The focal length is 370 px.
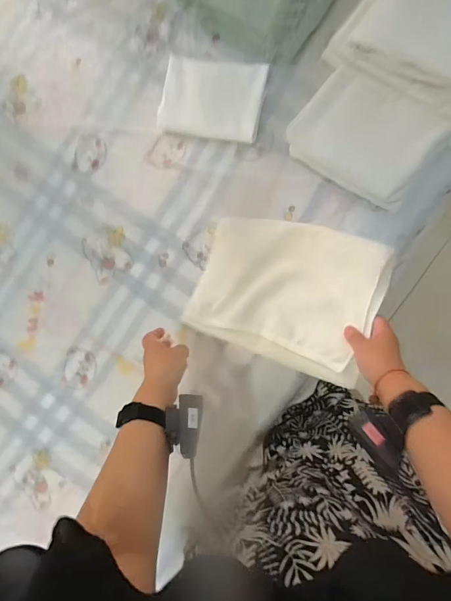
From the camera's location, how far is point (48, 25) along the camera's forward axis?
2.707 feet

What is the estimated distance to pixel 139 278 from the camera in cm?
77.8

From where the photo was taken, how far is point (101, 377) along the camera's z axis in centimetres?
77.8

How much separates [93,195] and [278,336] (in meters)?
0.513

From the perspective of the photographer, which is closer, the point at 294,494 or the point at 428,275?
the point at 294,494

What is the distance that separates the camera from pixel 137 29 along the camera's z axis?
0.792 m

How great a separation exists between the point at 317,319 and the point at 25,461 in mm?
694

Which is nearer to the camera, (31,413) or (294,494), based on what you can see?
(294,494)

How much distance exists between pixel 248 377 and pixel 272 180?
392 millimetres

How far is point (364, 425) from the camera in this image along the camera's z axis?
433 millimetres

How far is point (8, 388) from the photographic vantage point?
822 mm

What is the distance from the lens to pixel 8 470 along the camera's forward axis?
0.800 m

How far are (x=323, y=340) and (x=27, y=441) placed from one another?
0.669 metres

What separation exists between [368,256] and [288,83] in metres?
0.400

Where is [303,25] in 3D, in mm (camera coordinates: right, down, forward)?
(148, -523, 699)

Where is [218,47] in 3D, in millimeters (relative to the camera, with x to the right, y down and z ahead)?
(-14, -522, 758)

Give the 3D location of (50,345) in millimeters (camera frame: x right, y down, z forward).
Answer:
(-379, 98, 797)

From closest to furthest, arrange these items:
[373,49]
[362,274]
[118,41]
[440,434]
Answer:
[440,434], [362,274], [373,49], [118,41]

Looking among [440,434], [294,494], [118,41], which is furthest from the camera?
[118,41]

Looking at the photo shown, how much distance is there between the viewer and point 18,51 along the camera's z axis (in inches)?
32.57

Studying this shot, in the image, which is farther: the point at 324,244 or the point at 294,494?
the point at 324,244

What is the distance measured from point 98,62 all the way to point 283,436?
2.940ft

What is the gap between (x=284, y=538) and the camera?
16.21 inches
